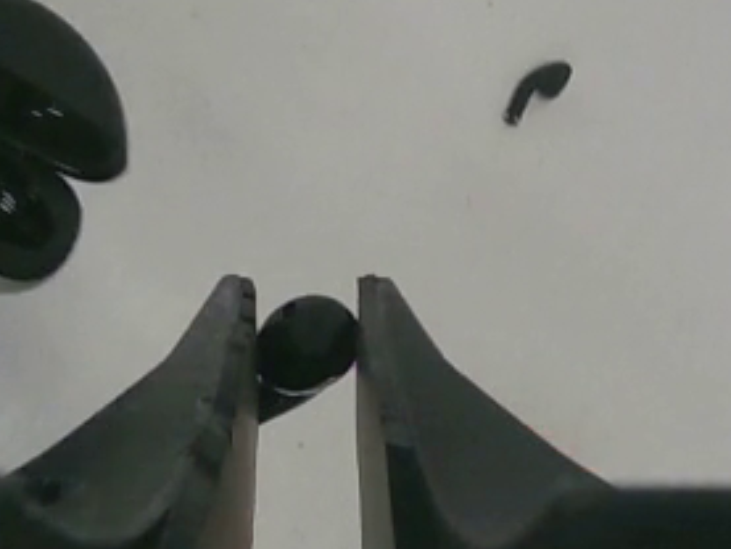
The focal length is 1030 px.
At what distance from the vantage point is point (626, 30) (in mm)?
422

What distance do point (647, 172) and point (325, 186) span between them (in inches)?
5.29

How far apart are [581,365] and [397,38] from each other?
139 millimetres

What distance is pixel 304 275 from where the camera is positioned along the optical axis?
1.162 ft

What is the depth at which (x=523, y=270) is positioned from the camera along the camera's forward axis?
0.382m

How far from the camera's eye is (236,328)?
0.399 feet

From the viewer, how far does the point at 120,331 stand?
0.330 metres

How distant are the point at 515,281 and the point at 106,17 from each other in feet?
0.573

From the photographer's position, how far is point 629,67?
41.8cm

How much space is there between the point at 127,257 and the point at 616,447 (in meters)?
0.185

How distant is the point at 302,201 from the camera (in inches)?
14.16

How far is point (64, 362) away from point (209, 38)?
12.5 centimetres

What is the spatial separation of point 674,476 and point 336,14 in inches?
8.26

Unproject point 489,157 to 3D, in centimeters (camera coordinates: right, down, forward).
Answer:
(4.6, -4.5, 38.8)

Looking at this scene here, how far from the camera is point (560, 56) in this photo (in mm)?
409

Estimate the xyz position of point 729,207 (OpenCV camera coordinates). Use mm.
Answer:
(146, -28, 419)

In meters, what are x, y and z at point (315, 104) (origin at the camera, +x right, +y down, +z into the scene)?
(-0.018, -0.062, 0.370)

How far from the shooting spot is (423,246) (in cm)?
37.1
